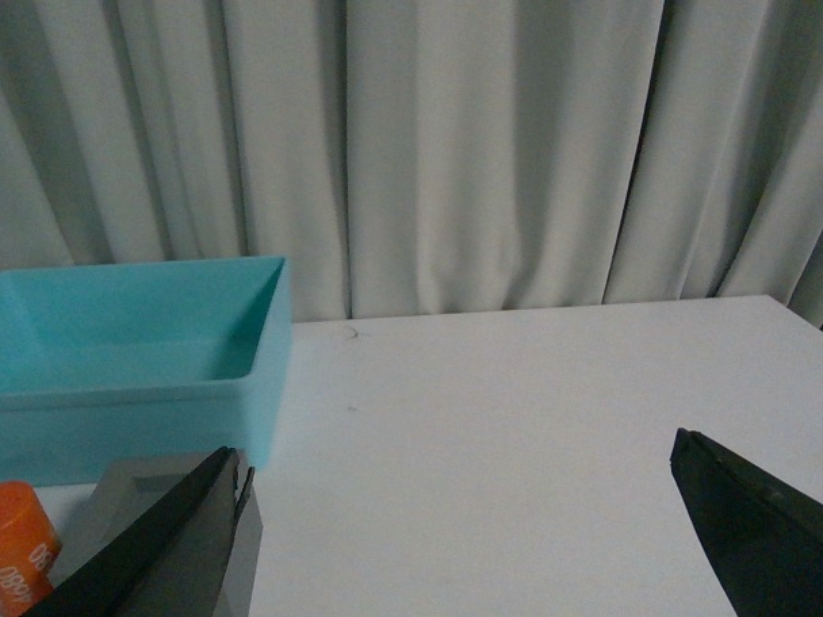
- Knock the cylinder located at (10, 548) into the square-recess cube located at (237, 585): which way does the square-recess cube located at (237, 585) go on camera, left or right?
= right
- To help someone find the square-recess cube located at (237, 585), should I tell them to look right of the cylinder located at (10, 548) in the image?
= yes
